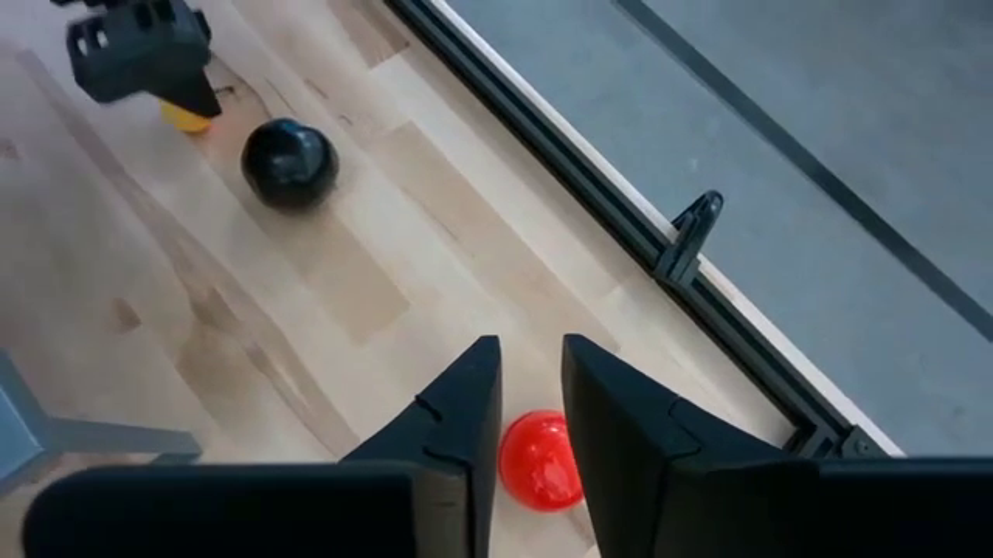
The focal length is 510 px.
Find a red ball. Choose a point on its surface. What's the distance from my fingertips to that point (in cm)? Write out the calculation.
Where the fingertips would meet: at (542, 362), depth ≈ 10.9 cm
Red ball: at (540, 462), depth ≈ 27.1 cm
Forward = object depth - fingertip depth = 27.1 - 10.9 = 16.2 cm
Right of the fingertips ≈ 1.5 cm
Down from the fingertips ≈ 8.2 cm
Total distance = √(forward² + right² + down²) = √(16.2² + 1.5² + 8.2²) = 18.2 cm
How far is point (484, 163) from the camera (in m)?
0.371
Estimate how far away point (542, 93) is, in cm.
145.7
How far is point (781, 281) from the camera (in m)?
1.369
